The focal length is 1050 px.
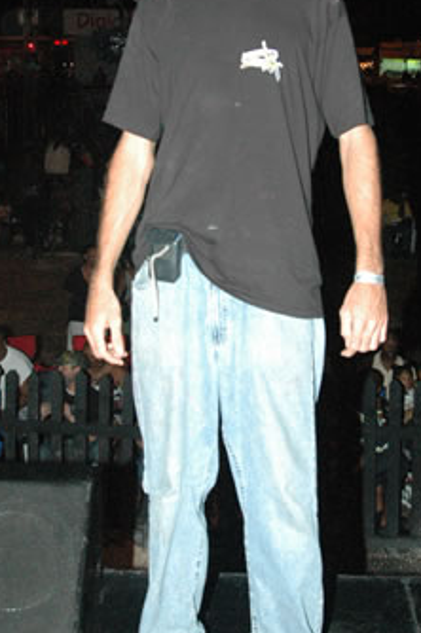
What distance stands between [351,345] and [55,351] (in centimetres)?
800

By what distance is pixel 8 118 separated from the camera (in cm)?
1970

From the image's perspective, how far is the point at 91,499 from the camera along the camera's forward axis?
2983 mm

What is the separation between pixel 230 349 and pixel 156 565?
60 centimetres

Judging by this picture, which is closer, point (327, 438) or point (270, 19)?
point (270, 19)

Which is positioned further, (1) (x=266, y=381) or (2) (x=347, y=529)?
(2) (x=347, y=529)

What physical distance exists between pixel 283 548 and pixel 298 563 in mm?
52

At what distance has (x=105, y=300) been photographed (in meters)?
2.64

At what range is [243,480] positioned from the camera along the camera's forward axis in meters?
2.66

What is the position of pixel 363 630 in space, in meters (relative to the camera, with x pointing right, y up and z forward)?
(0.45, -0.93, 3.16)

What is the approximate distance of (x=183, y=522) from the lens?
267 centimetres

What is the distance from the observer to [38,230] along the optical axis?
14583 mm

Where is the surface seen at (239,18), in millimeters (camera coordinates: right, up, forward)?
(71, 718, 2485)

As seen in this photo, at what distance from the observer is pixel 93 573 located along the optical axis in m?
3.12

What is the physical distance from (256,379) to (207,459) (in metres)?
0.26

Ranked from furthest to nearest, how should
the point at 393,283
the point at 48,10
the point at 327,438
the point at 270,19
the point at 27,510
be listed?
1. the point at 48,10
2. the point at 393,283
3. the point at 327,438
4. the point at 27,510
5. the point at 270,19

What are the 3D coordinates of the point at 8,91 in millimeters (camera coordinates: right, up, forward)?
(-3993, 4443, 20542)

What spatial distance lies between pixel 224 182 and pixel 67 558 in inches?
45.2

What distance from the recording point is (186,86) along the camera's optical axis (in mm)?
2520

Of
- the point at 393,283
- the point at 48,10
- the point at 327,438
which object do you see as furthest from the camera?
the point at 48,10

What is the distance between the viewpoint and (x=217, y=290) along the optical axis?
2.57 metres

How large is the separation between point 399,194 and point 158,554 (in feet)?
39.7

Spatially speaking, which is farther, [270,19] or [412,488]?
[412,488]
